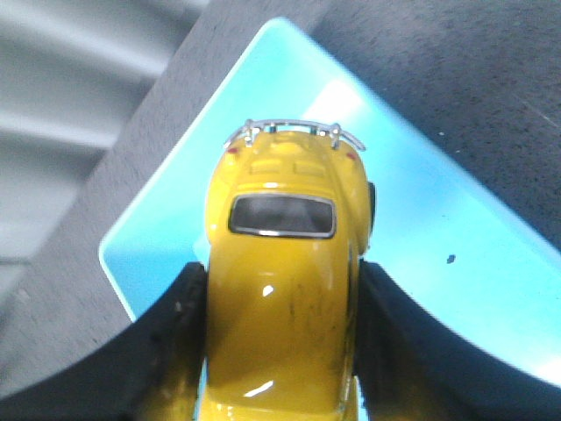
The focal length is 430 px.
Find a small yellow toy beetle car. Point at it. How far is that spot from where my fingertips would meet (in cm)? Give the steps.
Where the fingertips would meet: pixel (279, 316), depth ~ 11.6 cm
Small yellow toy beetle car: pixel (291, 197), depth ~ 10.4 cm
Ahead = object depth - fingertip depth = 10.4 - 11.6 = -1.2 cm
Right of the fingertips ~ 0.3 cm
Down from the fingertips ~ -3.2 cm
Distance = sqrt(ahead**2 + right**2 + down**2) = sqrt((-1.2)**2 + 0.3**2 + (-3.2)**2) = 3.4 cm
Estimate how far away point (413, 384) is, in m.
0.066
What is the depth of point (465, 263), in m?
0.303
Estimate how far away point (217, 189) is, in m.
0.115
